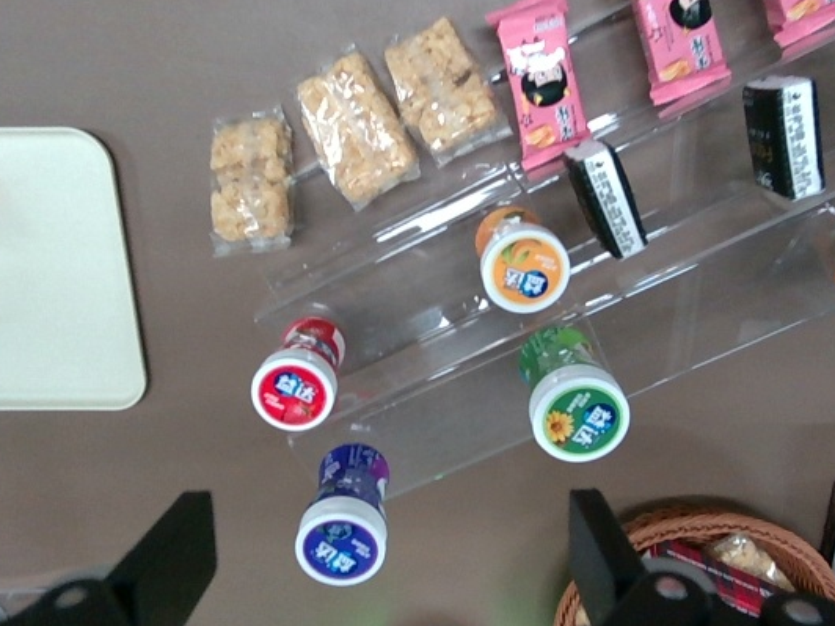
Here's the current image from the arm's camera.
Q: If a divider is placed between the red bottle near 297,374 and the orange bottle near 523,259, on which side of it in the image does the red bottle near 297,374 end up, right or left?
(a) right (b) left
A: b
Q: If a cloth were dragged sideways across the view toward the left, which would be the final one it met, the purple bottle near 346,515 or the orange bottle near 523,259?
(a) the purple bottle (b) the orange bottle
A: a
